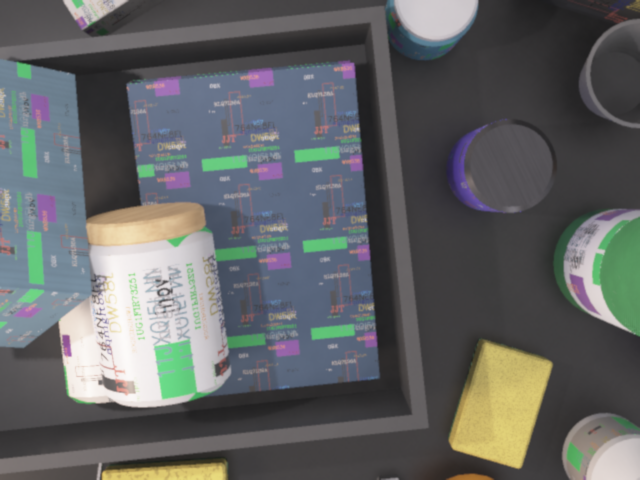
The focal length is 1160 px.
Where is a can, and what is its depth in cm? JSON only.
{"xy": [502, 167], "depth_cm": 81.7}
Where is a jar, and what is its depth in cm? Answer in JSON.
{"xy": [156, 304], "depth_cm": 76.2}
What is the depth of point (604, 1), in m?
0.87
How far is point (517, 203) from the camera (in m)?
0.82
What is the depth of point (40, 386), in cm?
94.2
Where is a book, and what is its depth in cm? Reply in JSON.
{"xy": [271, 212], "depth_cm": 84.6}
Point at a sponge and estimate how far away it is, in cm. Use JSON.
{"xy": [499, 403], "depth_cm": 91.3}
